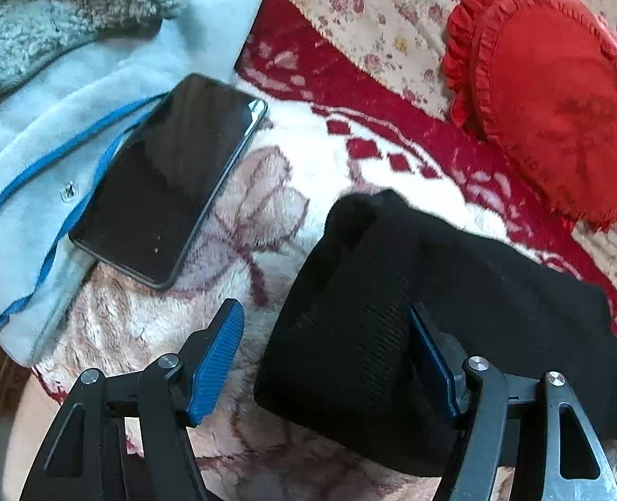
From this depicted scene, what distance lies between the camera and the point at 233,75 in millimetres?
224

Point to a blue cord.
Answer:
[48, 160]

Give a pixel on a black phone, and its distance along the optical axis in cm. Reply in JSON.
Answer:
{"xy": [171, 179], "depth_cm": 15.8}

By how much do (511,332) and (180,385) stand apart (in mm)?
149

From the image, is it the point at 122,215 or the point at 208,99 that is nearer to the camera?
the point at 122,215

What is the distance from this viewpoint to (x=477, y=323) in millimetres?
121

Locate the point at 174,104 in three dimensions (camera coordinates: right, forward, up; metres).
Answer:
(-0.099, 0.174, 0.105)

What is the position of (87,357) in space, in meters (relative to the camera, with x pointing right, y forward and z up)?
(-0.128, 0.122, -0.063)

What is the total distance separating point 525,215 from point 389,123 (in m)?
0.170

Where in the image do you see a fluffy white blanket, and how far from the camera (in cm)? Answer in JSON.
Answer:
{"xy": [147, 329], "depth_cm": 13.2}

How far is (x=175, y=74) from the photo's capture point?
177 mm

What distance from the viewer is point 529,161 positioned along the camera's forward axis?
281mm

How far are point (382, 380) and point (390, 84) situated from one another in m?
0.400

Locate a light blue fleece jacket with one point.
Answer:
(68, 94)

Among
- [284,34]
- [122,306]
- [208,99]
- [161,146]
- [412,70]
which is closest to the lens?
[122,306]

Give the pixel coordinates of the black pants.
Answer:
[419, 268]

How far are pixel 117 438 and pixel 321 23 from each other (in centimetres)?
46.5

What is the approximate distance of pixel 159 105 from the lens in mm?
169

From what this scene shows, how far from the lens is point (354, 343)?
0.334 ft

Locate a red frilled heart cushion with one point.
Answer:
(560, 90)

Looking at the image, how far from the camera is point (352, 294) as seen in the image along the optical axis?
11.0 cm

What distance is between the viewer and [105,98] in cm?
13.4

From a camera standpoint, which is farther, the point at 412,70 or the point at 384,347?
the point at 412,70
